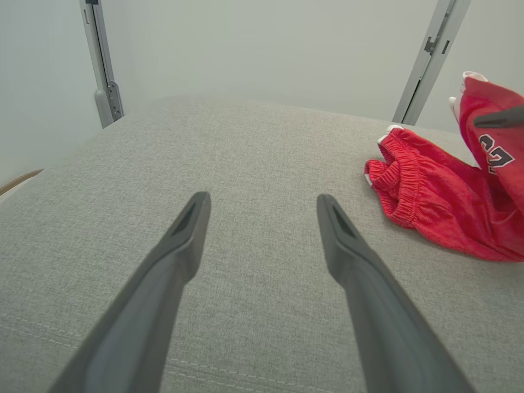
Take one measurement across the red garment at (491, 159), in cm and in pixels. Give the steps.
Real size ≈ 13.9 cm
Opposite edges: (464, 252), (512, 91)
Size in the image = √((512 - 464)² + (252 - 91)²) = 168 px
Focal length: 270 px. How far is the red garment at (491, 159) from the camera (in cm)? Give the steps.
Distance = focal length · real size / size in the image = 270 · 13.9 / 168 = 22.3 cm
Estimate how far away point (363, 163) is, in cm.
34.5
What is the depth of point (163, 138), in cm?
36.4
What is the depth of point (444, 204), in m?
0.235
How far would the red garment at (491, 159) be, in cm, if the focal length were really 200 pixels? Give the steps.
Distance = focal length · real size / size in the image = 200 · 13.9 / 168 = 16.5 cm
